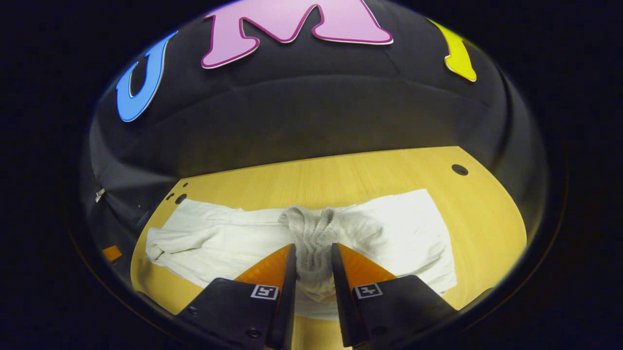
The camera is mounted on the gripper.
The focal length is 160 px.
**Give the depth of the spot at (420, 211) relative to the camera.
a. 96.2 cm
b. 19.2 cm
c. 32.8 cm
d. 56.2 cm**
b.

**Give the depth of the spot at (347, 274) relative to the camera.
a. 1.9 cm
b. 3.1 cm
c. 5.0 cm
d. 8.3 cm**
d.

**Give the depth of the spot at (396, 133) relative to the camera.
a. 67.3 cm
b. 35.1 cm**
b.

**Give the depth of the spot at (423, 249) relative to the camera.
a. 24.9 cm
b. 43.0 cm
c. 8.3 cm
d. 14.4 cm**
d.

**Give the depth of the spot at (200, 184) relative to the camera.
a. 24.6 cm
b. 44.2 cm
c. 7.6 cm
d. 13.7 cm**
b.

